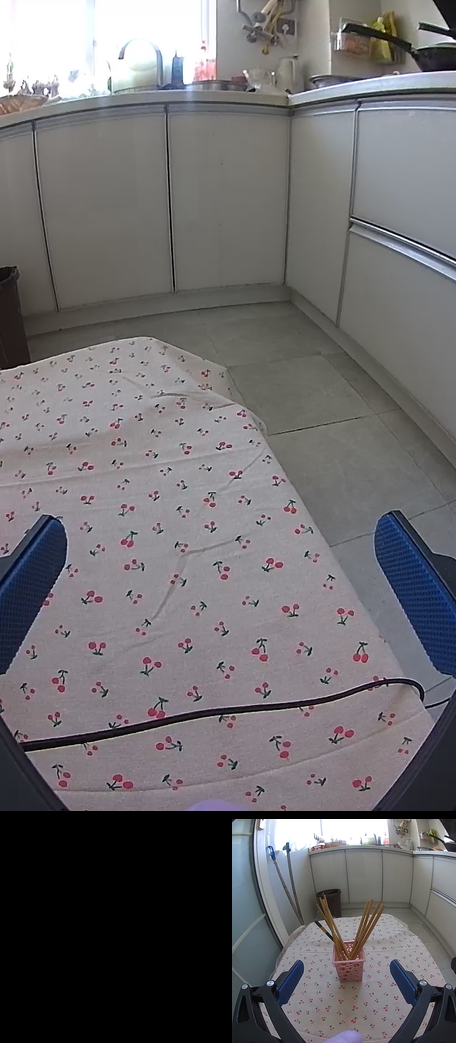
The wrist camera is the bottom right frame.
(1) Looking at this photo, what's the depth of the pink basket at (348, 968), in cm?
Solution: Around 25.2 centimetres.
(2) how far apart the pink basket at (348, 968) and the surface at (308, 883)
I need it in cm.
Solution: Around 103.9 centimetres.
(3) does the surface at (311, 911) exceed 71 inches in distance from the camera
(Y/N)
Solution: N
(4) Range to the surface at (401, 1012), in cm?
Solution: Around 18.2 centimetres.
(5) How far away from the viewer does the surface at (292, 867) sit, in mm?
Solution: 672 millimetres from the camera.
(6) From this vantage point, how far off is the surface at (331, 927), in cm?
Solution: I'd say 26.4 centimetres.
